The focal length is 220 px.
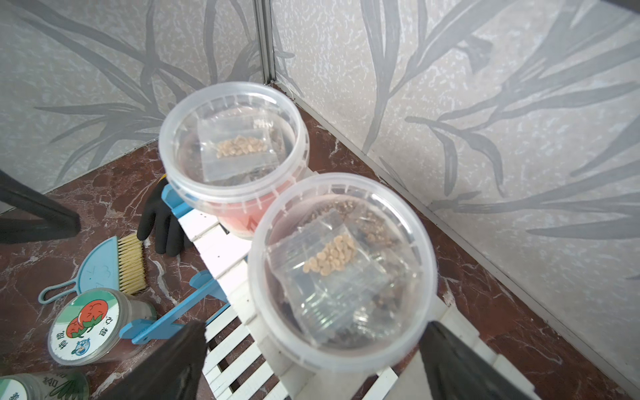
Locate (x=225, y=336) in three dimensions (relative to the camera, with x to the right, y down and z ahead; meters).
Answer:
(-0.137, 0.198, 0.355)

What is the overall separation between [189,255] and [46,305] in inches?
8.81

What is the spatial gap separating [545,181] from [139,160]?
76.7cm

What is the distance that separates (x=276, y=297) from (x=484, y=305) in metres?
0.483

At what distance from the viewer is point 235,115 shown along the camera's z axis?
116mm

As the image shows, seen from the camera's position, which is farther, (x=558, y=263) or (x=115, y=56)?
(x=115, y=56)

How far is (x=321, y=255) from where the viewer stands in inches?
3.39

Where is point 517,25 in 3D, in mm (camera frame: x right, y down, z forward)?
(248, -198, 272)

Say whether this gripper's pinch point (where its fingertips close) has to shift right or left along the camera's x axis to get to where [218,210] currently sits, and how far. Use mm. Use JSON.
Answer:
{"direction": "left", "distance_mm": 41}

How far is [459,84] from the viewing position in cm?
35.0

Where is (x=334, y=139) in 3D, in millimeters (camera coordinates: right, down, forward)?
(56, -148, 577)

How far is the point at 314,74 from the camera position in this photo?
0.576 m

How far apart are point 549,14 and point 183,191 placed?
401 mm

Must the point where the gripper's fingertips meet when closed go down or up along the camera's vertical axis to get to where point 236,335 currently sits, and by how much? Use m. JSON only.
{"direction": "down", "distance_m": 0.143}

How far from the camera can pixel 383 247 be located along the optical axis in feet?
0.288

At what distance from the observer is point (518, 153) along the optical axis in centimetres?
33.9

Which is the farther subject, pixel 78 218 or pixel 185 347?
pixel 78 218

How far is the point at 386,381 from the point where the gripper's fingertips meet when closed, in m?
0.327

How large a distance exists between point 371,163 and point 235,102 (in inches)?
19.36

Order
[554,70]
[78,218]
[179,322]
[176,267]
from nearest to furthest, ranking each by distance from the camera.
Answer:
[78,218] < [554,70] < [179,322] < [176,267]

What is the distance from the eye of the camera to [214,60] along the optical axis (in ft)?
1.931

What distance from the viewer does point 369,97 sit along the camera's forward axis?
1.599 feet

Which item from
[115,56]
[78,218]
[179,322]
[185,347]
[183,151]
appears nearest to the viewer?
[185,347]

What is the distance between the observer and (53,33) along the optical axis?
388 millimetres

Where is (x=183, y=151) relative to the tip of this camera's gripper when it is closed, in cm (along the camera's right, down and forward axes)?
(-5.9, -7.2, 0.7)

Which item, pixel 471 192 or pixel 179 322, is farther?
pixel 471 192

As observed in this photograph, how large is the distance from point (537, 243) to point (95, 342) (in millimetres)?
670
